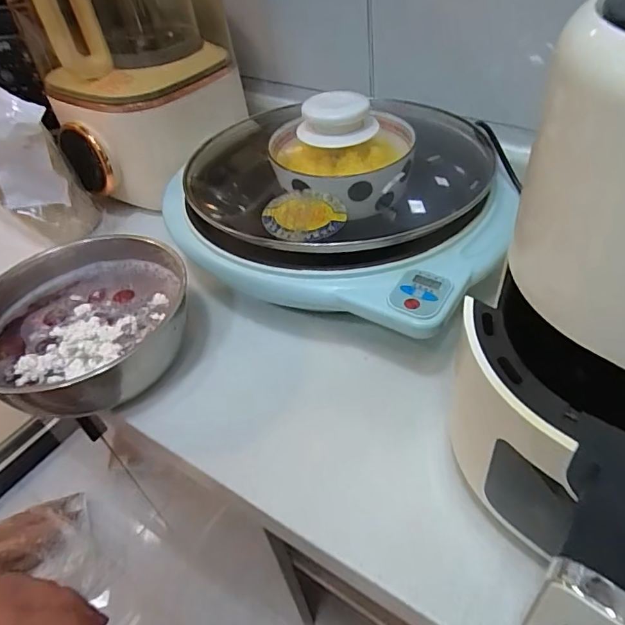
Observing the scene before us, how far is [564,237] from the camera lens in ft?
0.888

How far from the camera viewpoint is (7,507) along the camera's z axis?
122.7 cm

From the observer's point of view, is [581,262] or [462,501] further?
[462,501]

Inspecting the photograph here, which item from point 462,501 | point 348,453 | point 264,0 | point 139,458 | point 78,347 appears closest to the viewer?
point 462,501

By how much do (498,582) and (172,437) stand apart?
266 mm

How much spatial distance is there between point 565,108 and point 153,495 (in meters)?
1.283

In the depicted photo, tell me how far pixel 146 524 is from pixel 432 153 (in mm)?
1082

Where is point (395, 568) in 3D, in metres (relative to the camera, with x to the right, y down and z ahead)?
(0.056, 0.169, 0.334)

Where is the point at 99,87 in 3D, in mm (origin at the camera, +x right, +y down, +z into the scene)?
(-243, -260, 572)

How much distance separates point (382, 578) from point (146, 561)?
3.316 feet

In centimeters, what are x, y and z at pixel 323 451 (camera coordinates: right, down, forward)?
(1.0, 11.2, 40.7)

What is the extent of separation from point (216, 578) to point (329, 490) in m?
0.905

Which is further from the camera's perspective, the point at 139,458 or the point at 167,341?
the point at 139,458

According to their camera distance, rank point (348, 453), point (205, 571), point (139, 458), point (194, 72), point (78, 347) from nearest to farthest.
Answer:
1. point (348, 453)
2. point (78, 347)
3. point (194, 72)
4. point (205, 571)
5. point (139, 458)

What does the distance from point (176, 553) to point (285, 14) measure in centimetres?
112.6

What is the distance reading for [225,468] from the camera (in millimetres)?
403

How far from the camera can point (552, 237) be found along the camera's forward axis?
275 millimetres

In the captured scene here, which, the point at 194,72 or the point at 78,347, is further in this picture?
the point at 194,72

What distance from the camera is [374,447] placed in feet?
1.323

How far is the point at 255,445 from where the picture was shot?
0.417 meters

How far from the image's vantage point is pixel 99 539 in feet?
3.952

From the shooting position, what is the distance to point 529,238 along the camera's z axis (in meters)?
0.286

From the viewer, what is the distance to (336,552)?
1.144 ft
